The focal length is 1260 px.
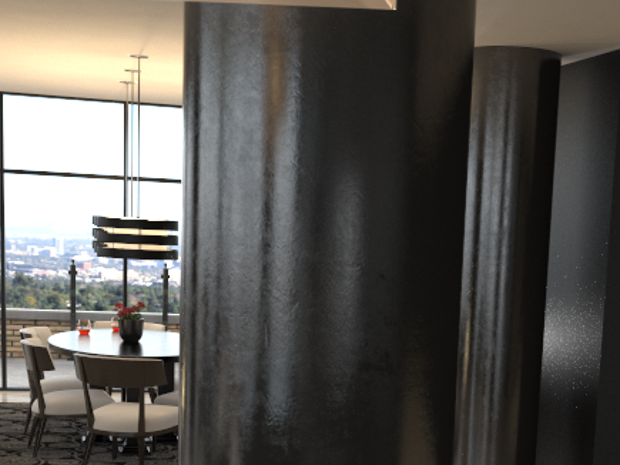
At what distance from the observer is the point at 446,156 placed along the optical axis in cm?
361

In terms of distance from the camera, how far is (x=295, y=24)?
3361 mm

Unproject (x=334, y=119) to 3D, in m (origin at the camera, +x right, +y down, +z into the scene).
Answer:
(0.07, -0.29, 3.39)

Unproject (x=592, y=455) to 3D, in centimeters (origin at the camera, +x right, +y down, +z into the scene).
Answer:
(160, 125, 698)

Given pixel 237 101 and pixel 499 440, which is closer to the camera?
pixel 237 101

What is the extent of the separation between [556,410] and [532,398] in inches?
14.0

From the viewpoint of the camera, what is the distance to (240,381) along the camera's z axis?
3374 mm

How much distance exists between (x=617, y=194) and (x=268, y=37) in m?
4.01

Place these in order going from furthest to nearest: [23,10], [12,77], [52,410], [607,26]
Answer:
[12,77] → [52,410] → [23,10] → [607,26]

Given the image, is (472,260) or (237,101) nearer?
(237,101)

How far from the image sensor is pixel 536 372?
7306mm

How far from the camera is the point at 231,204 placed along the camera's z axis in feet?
11.1

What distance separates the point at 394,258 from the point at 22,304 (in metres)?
9.32

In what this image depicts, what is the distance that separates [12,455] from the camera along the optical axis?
890 cm

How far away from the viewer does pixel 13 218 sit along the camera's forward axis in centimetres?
1230

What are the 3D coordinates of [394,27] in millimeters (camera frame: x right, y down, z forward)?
(227, -530, 3452)

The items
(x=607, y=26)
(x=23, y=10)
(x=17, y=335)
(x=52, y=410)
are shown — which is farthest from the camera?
(x=17, y=335)

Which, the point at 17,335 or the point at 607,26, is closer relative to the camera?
the point at 607,26

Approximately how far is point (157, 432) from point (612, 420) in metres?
3.04

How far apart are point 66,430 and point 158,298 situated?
8.81 feet

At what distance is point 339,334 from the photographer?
11.2 feet

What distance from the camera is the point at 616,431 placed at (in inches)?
273

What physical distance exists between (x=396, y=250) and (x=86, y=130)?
9.25 meters
